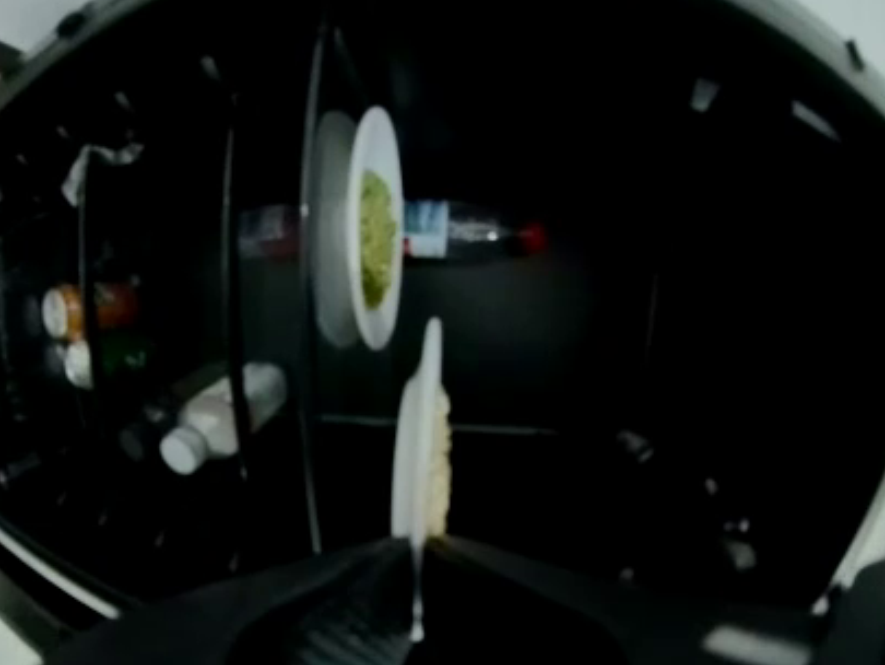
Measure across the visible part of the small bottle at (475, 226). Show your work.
Actual size ≈ 5.9 cm
Edges: (475, 206), (475, 261)
Size in pixels = 261 - 206 = 55 px
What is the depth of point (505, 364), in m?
0.401
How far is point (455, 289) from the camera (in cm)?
38.1
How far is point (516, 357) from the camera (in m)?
0.399
